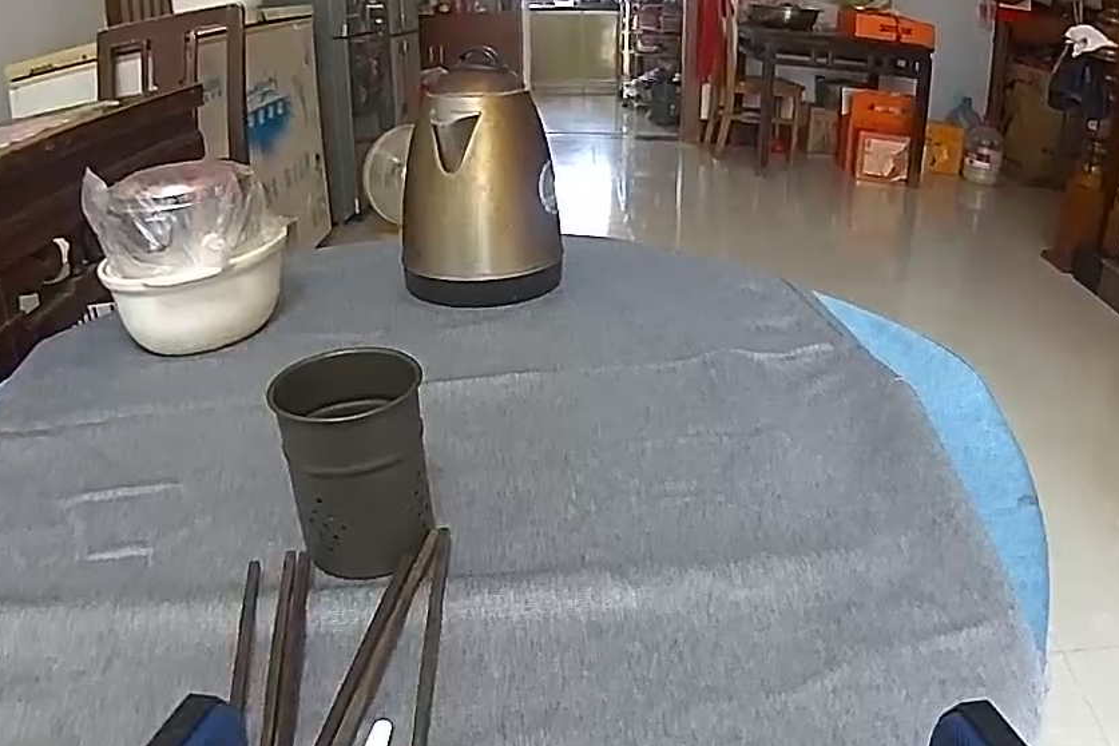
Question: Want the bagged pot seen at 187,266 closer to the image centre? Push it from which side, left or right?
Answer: left

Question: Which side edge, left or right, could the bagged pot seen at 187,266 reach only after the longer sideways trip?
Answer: right

